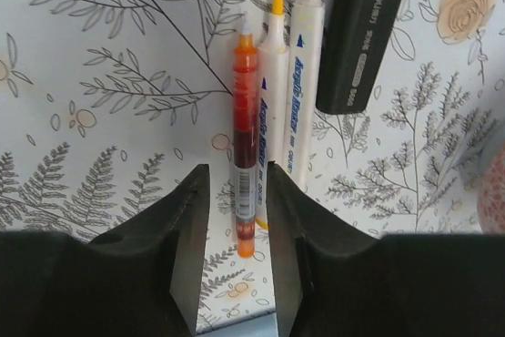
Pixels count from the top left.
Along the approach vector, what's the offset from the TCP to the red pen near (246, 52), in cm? To be level with the red pen, the gripper must still advance 2.5cm.
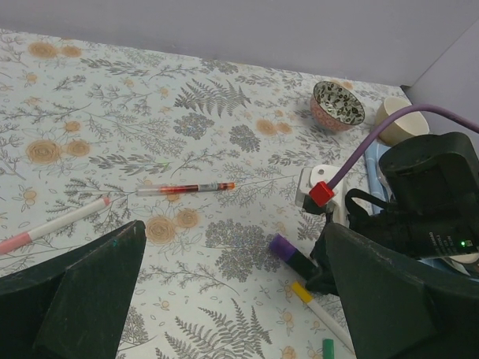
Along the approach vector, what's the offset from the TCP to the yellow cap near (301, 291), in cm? To be level with the yellow cap near (301, 291), the gripper must still advance 8.1cm.
